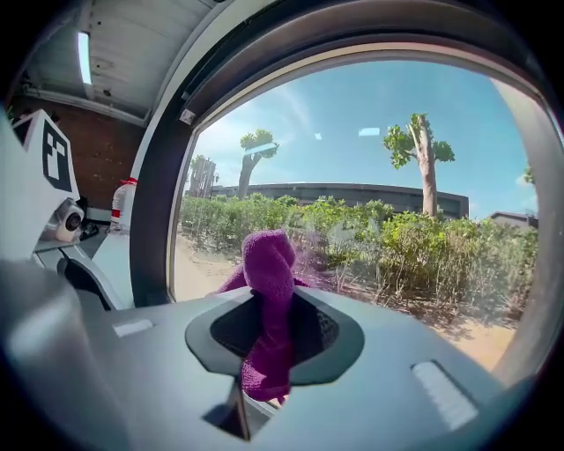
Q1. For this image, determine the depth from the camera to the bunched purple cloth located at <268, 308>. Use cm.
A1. 8.7 centimetres

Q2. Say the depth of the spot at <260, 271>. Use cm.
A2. 8.7 centimetres

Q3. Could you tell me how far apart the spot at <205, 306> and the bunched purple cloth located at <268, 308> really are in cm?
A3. 4.4 centimetres

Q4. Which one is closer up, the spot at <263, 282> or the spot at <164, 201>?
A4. the spot at <263, 282>

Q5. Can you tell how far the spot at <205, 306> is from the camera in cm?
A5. 6.3 centimetres

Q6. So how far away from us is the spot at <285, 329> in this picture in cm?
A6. 8.6 centimetres

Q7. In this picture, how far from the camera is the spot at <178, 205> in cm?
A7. 35.8 centimetres

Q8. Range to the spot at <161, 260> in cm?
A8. 32.7 centimetres

